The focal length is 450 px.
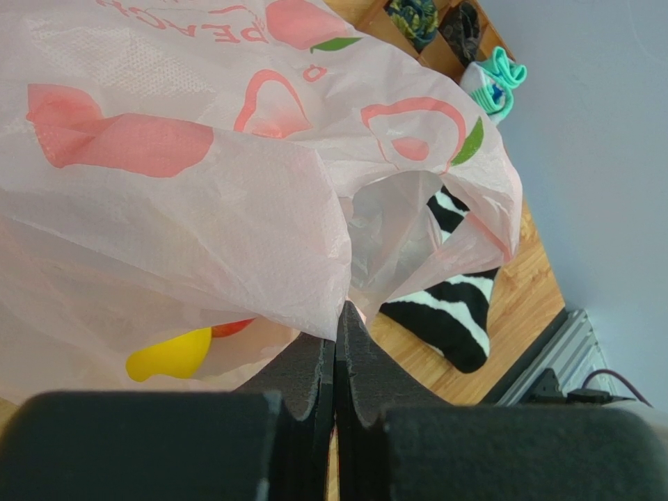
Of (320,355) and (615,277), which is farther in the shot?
(615,277)

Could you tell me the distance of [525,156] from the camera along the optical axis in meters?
0.854

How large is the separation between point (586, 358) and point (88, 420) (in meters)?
0.956

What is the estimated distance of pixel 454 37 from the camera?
68.2 centimetres

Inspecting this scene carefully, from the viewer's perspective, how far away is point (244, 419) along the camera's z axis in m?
0.033

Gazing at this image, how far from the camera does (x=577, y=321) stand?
0.850 metres

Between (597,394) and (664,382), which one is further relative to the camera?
(664,382)

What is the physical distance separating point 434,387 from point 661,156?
534 millimetres

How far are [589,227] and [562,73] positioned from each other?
0.277m

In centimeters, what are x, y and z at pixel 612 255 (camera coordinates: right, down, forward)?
(50.2, 0.8, 80.3)

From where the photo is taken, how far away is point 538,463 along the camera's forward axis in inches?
1.22

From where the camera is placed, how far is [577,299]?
34.07 inches

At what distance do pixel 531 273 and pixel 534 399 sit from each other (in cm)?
21.9

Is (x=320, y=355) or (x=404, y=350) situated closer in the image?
(x=320, y=355)

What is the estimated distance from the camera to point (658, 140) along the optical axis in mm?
710

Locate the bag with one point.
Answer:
(158,219)

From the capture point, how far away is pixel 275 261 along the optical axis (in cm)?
11.3

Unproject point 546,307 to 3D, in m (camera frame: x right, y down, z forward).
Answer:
(0.379, 0.101, 0.798)
